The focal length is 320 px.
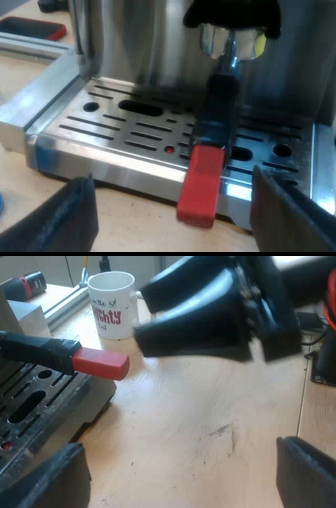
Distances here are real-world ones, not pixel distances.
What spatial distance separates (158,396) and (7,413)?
0.19 meters

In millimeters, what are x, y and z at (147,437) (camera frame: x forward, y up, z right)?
(403, -61, -31)

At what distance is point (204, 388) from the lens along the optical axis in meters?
0.47

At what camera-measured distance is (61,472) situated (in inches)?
3.77

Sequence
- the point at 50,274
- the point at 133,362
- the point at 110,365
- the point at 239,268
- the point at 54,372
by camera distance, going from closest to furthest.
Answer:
1. the point at 239,268
2. the point at 110,365
3. the point at 54,372
4. the point at 133,362
5. the point at 50,274

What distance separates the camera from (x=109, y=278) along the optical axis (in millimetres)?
574

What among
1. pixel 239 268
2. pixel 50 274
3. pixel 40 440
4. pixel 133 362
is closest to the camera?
pixel 239 268

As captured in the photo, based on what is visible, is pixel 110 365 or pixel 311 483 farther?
pixel 110 365

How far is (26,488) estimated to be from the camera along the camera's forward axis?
0.277 ft

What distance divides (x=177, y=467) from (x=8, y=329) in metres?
0.28

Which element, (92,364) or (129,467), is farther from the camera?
(129,467)

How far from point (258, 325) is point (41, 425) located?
0.27 m

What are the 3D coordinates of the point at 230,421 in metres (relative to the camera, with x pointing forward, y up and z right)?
(0.420, -0.041, 0.077)

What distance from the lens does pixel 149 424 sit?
42.0 centimetres

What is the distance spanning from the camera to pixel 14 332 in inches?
16.91

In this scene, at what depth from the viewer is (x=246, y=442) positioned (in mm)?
392

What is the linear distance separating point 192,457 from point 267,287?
248 millimetres

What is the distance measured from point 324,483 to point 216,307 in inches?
5.17

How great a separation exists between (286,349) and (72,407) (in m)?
0.28

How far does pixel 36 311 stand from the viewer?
0.50 meters

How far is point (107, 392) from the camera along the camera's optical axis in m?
0.43

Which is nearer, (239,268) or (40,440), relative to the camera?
(239,268)

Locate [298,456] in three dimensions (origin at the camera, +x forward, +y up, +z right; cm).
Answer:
(9.9, -2.1, 3.9)
